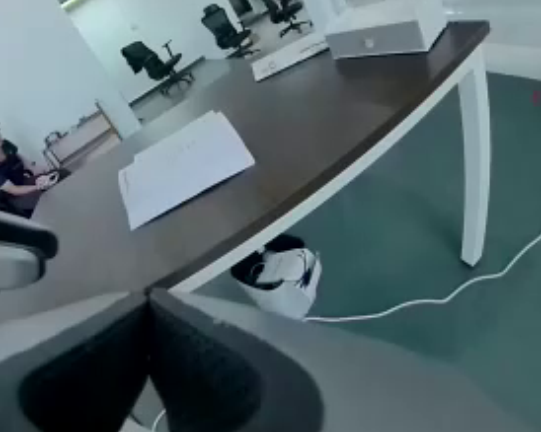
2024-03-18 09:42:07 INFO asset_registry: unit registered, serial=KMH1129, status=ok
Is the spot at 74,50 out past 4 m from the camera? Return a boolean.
False

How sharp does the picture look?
Rather soft and slightly blurry

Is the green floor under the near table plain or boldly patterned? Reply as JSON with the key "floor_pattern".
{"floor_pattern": "plain"}

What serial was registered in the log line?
KMH1129

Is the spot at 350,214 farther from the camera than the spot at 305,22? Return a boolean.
False

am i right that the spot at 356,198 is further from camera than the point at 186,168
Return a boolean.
True

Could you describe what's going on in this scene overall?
This is an office-like room seen at a tilt, with a dark-topped table holding some papers and a white box. A bin with things in it and a white cable are on the floor below, and the gripper fills the bottom of the view. Black office chairs stand in the background, and a person is partly visible at the left edge.

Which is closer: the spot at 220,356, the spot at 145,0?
The spot at 220,356

